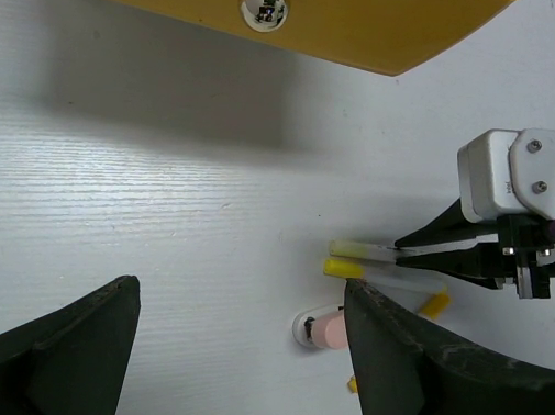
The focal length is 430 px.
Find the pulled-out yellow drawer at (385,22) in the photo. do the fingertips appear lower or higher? lower
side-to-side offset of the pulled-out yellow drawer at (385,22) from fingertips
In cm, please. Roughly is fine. right by 7 cm
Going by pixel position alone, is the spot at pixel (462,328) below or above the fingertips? below
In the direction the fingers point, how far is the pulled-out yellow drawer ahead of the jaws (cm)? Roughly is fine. 13 cm
